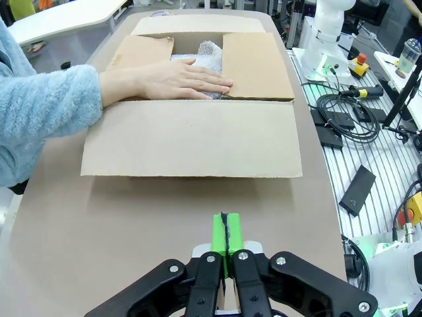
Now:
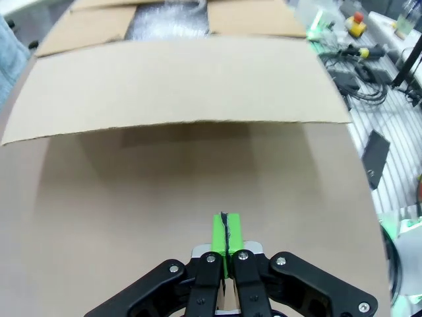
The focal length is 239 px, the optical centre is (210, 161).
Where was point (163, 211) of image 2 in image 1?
[184, 219]
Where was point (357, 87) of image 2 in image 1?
[352, 127]
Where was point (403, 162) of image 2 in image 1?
[388, 194]
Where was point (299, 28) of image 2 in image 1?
[290, 93]
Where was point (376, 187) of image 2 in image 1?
[357, 215]
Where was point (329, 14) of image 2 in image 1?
[333, 58]
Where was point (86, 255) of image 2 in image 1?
[126, 246]
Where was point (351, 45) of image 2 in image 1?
[352, 87]
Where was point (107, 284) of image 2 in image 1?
[141, 266]
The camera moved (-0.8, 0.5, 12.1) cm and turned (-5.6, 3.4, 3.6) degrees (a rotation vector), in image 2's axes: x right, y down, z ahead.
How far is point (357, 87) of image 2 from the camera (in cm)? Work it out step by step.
Match in image 1: (352, 127)
Lens distortion: too large to triangulate
Depth by eye: about 55.9 cm
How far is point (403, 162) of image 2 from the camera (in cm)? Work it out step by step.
Match in image 1: (388, 194)
Lens distortion: too large to triangulate
Depth by eye: about 46.1 cm
